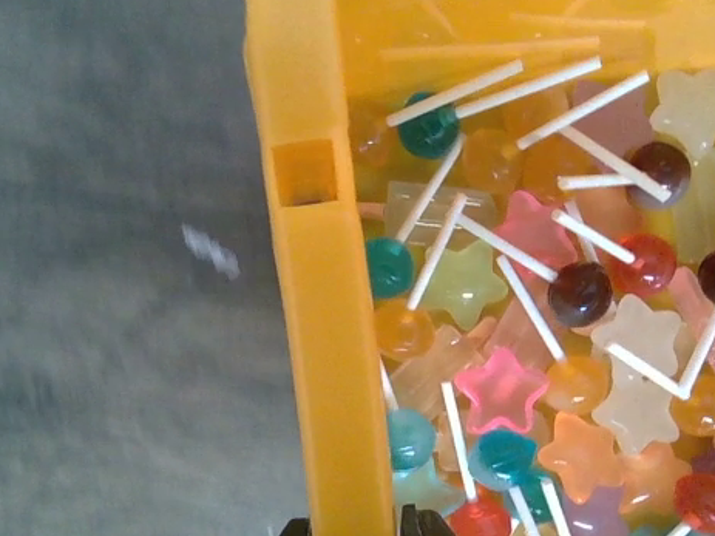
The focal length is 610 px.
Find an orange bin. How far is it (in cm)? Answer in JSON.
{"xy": [326, 339], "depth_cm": 7.4}
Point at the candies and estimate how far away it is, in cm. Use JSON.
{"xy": [555, 369], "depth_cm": 14.5}
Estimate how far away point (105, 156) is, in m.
0.142
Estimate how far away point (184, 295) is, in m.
0.146
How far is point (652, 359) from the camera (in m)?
0.146
